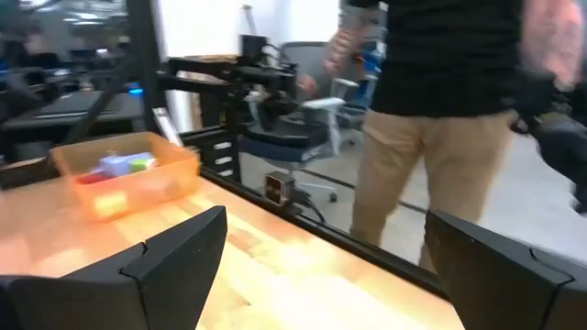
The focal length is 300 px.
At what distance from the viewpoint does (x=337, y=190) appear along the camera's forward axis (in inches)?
94.35

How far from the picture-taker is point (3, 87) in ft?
1.43

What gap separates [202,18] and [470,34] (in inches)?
117.75

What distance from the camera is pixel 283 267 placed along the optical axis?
360 mm

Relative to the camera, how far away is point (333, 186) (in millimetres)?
2417

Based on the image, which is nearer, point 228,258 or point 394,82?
point 228,258

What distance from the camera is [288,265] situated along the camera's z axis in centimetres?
36.4

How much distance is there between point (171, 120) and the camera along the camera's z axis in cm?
73.2

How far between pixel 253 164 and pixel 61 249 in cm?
180.9

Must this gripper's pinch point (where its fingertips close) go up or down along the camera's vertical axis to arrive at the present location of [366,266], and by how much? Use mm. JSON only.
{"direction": "down", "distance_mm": 101}

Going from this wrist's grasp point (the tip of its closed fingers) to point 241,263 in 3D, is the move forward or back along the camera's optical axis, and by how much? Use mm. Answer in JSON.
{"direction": "forward", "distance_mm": 257}

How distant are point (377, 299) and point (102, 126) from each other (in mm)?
883

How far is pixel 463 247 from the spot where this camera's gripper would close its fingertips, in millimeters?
46

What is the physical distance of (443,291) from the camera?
1.052 feet

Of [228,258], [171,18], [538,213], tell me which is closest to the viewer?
[228,258]

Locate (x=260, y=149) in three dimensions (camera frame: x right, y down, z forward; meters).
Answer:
(-0.220, -0.111, 1.806)

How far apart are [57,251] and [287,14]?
318.1cm

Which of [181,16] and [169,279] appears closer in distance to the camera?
[169,279]

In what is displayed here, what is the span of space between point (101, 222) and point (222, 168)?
17.59 inches

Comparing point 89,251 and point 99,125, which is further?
point 99,125

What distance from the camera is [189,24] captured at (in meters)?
2.95

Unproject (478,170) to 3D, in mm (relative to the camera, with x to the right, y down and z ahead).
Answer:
(434, 4, 702)

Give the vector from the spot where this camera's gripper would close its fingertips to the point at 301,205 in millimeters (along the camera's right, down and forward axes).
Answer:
(-2, 42, 374)

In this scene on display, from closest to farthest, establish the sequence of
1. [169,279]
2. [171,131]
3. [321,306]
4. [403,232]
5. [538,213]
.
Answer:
[169,279] < [321,306] < [171,131] < [403,232] < [538,213]

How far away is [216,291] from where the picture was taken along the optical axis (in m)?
0.32

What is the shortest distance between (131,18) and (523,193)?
273.7 centimetres

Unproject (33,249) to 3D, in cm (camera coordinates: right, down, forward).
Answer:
(-34.6, 10.8, 38.7)
